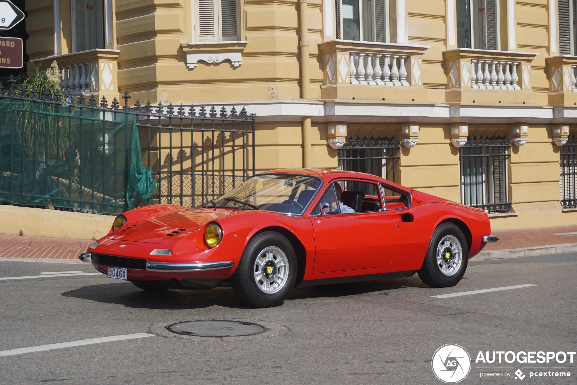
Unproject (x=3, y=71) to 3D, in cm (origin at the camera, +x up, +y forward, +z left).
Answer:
(324, 1814, 768)

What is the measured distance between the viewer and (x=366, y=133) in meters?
15.3

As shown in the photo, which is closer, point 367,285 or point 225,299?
point 225,299

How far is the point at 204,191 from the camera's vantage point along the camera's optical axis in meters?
13.8

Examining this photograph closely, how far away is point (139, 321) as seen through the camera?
19.8 ft

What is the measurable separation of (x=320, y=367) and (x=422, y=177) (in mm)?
11415

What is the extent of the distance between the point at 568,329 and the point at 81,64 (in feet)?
39.8

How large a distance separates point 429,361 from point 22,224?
8.95m

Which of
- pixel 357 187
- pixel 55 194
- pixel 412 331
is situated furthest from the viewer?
pixel 55 194

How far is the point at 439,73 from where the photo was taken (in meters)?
15.8

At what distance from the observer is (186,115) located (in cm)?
1374

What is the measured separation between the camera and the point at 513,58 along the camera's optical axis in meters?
16.5

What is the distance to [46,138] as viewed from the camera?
12.5 metres

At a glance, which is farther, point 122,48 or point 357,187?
point 122,48

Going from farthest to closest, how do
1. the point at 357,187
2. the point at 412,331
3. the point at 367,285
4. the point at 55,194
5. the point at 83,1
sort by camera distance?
the point at 83,1 → the point at 55,194 → the point at 357,187 → the point at 367,285 → the point at 412,331

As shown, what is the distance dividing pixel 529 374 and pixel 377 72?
1062 cm

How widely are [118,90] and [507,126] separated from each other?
31.6 feet

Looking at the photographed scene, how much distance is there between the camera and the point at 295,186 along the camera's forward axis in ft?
25.0

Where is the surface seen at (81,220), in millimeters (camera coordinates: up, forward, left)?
(-499, 12133, 3717)

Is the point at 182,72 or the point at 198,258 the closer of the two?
the point at 198,258

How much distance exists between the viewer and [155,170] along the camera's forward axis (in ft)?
46.3

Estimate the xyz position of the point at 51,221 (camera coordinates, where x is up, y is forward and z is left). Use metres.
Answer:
(-0.52, 11.97, 4.20)

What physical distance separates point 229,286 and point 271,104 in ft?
24.8
